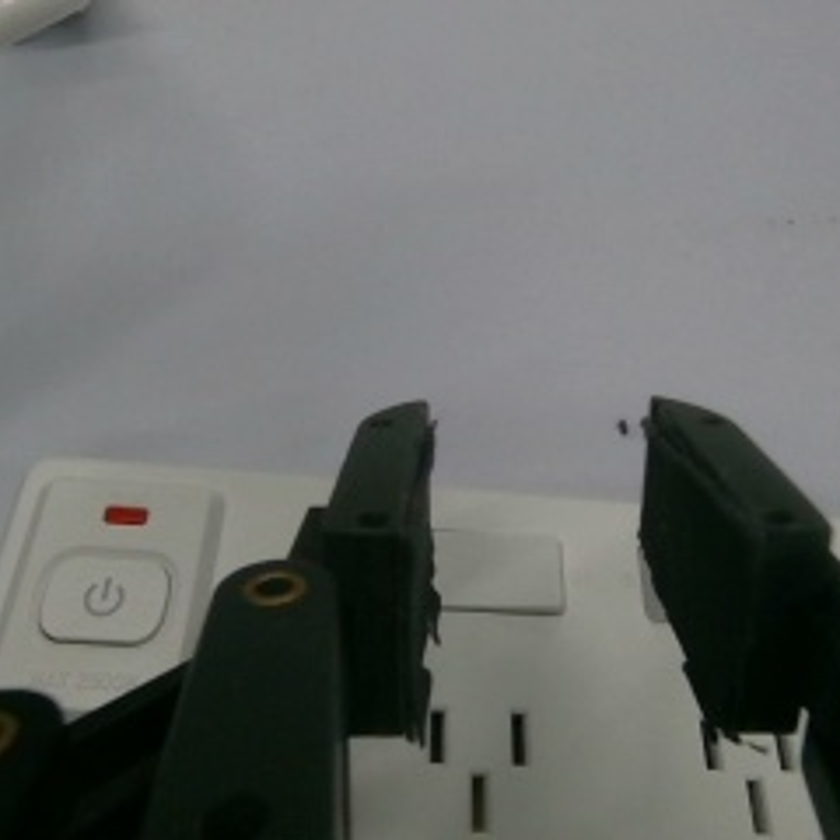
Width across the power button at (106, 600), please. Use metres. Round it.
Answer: 0.02
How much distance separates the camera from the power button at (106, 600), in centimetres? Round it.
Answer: 12
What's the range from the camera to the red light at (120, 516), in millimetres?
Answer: 123
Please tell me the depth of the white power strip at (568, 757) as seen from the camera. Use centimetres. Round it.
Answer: 12
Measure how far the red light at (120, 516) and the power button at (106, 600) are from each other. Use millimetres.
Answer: 14
